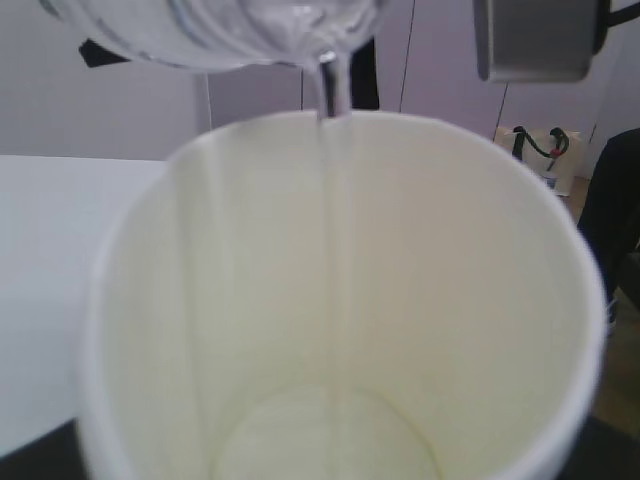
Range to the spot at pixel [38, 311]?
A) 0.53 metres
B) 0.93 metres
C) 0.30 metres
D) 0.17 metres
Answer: C)
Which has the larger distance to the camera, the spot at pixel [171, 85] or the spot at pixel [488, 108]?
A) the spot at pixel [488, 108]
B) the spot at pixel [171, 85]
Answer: A)
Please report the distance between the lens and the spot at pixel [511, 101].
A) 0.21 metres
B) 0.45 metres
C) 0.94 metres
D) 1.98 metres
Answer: D)
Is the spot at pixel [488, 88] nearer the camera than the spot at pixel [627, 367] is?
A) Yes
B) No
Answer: B)
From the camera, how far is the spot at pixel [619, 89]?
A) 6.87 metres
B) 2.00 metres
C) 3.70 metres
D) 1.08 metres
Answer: B)
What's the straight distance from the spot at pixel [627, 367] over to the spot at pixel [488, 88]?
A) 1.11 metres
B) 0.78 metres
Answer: A)
